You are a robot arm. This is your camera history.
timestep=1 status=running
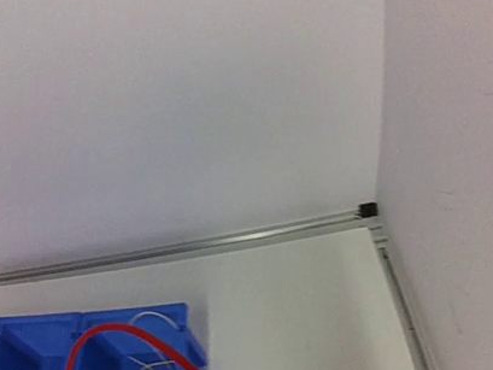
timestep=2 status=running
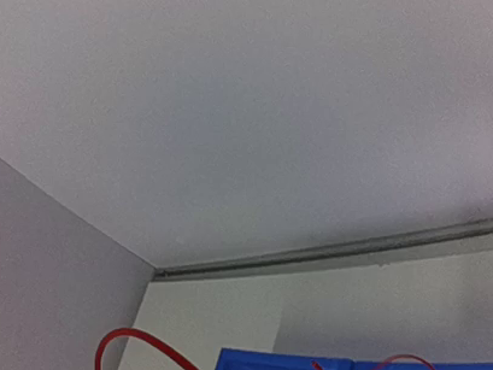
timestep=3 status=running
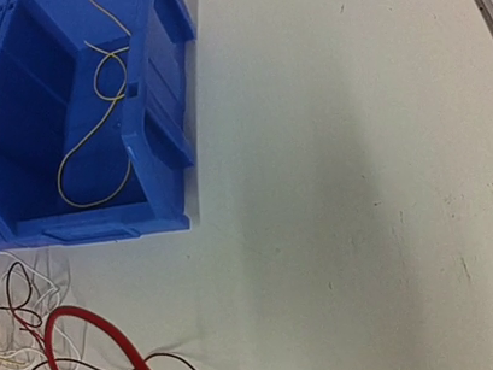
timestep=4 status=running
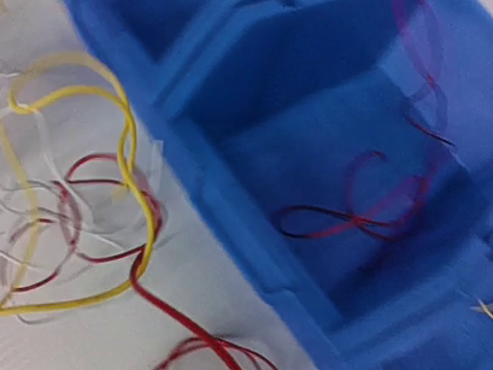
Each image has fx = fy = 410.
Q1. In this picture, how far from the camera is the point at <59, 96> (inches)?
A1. around 10.2 in

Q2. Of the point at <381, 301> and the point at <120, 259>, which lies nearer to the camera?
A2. the point at <381, 301>

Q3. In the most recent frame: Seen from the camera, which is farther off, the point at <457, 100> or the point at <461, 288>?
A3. the point at <457, 100>

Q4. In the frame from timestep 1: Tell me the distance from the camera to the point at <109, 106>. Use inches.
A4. around 21.6 in

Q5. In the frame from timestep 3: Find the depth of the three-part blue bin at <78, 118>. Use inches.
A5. around 15.1 in

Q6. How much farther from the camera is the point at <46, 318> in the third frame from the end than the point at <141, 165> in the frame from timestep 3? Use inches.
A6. 15.2 in

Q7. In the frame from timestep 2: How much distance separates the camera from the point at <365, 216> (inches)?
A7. around 19.2 in

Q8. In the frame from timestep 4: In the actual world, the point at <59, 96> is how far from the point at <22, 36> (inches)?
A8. around 2.7 in

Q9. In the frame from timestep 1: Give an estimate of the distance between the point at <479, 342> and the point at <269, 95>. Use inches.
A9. around 16.0 in

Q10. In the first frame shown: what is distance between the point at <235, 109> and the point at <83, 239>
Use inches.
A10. around 15.0 in

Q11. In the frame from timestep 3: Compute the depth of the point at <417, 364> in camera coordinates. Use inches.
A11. around 10.0 in

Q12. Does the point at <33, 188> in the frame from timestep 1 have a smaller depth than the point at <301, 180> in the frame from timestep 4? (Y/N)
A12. N

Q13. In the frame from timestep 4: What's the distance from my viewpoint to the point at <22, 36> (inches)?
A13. around 10.6 in

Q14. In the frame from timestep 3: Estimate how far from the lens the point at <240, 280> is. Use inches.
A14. around 11.8 in

